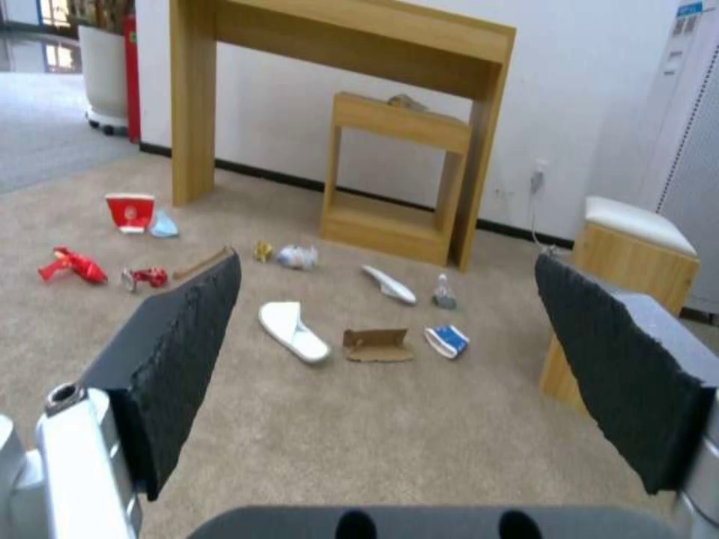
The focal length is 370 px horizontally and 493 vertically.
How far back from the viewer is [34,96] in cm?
289.6

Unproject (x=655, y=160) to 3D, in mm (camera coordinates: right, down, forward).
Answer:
(1281, -354, 1532)

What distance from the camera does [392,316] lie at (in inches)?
48.34

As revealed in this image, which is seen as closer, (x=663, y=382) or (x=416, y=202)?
(x=663, y=382)

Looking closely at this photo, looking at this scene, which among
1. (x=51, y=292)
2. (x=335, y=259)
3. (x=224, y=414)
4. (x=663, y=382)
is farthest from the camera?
(x=335, y=259)

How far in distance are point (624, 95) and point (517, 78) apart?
60.7 cm

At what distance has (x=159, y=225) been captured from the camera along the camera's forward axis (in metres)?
1.396

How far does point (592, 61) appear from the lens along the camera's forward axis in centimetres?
196.5

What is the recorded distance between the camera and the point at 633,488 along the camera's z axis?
2.698ft

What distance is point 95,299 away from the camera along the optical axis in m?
1.014

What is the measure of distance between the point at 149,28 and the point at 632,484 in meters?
2.618

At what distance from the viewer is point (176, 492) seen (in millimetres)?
629

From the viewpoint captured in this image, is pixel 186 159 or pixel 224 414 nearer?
pixel 224 414

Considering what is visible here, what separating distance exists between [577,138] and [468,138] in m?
1.019

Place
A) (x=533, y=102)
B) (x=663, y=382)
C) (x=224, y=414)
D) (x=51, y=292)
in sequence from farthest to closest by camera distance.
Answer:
(x=533, y=102), (x=51, y=292), (x=224, y=414), (x=663, y=382)

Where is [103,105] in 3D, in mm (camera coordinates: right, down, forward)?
(-1701, -820, 2359)

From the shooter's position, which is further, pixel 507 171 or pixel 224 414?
pixel 507 171

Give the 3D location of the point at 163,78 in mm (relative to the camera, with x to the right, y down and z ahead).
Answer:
(-1160, -846, 2104)

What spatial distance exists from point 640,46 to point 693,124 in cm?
78.0

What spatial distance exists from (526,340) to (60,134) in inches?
109.22

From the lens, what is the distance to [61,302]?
976 millimetres

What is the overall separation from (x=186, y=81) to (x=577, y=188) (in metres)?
2.173

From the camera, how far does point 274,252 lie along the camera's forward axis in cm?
144.7
